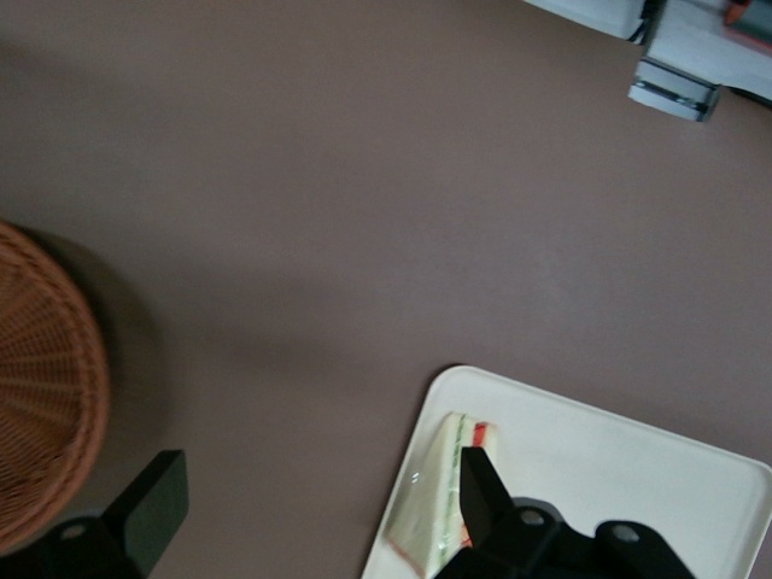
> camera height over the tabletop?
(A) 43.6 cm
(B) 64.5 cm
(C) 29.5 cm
A
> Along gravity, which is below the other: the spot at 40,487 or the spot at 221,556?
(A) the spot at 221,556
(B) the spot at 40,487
A
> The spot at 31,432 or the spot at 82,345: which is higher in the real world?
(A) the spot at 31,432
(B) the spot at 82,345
B
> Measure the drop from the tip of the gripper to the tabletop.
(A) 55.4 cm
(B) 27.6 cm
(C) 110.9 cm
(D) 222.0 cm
B
